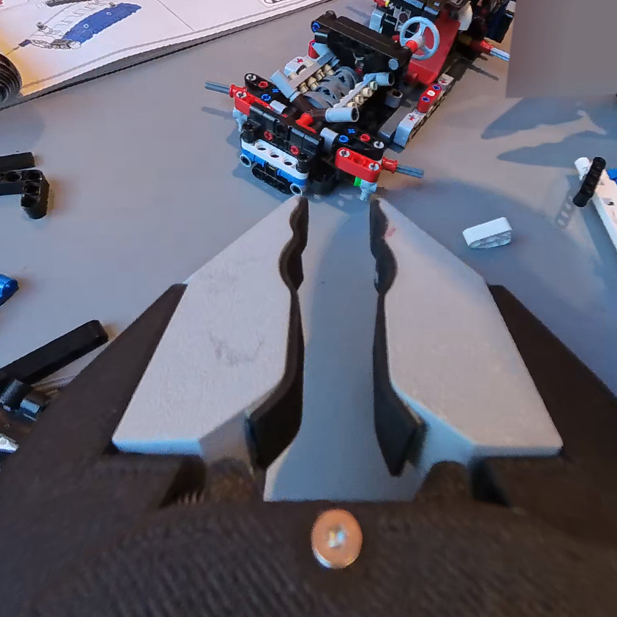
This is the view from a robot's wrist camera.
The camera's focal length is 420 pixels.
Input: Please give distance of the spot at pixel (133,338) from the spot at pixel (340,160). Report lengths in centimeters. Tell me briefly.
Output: 14.5 cm
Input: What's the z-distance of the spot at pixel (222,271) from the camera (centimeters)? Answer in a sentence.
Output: It's roughly 10.0 cm from the lens.
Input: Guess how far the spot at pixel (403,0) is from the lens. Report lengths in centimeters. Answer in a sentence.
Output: Its depth is about 20.2 cm.
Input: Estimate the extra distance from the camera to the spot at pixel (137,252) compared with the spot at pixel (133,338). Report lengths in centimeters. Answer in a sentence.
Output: The gap is 11.0 cm.
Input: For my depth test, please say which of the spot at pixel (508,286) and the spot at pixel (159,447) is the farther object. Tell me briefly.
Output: Probably the spot at pixel (508,286).
